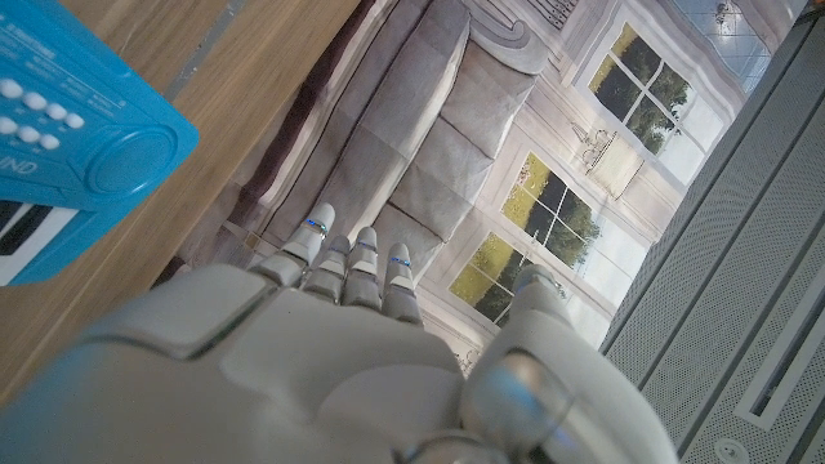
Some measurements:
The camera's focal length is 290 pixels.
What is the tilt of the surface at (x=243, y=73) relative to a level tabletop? 0°
